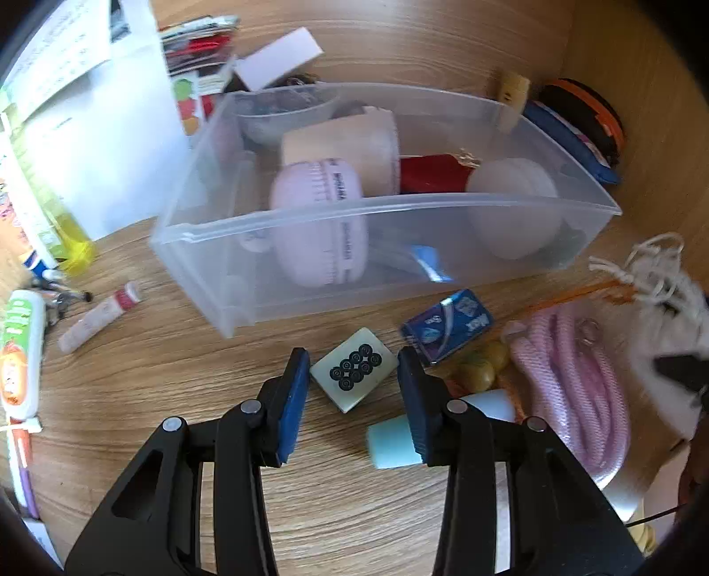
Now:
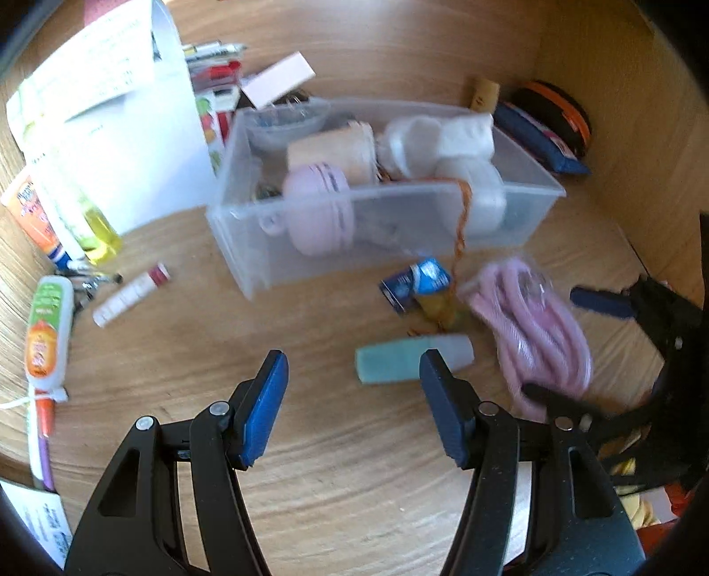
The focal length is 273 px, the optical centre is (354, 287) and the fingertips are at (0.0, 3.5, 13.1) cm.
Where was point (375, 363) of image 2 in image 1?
[389, 437]
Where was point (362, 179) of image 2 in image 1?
[380, 183]
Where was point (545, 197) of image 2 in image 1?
[598, 215]
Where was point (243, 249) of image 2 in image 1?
[216, 276]
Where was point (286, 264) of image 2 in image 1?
[276, 295]
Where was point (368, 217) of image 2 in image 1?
[386, 234]
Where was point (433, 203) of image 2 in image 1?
[470, 219]
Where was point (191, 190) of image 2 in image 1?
[169, 192]
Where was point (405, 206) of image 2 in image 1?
[434, 221]
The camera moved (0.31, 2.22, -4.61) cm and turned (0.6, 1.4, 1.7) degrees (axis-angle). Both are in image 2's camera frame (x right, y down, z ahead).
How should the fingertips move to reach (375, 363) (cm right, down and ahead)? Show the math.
In image 1: (389, 437)
Lens distortion: too large to triangulate
Depth ≈ 14.5 cm
Right of the camera ≈ 1.1 cm
Down from the camera ≈ 4.2 cm
Offset = (right, down, depth) − fingertips = (1.1, 4.2, 14.5) − (0.0, 3.5, 13.1) = (1.1, 0.7, 1.4) cm
Between the fingers? maybe
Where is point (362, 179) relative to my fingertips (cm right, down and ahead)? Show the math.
In image 1: (380, 183)
Lens distortion: small
Corrected for the turn = (380, 183) rotated by (-0.6, -1.4, -1.7) degrees = (370, 186)
Shift in x = 370 − 362 = 8 px, too small to triangulate
Depth ≈ 19.4 cm
Right of the camera ≈ 0.6 cm
Down from the camera ≈ -8.1 cm
Offset = (right, down, depth) − fingertips = (0.6, -8.1, 19.4) − (0.0, 3.5, 13.1) = (0.6, -11.6, 6.3) cm
Between the fingers? no
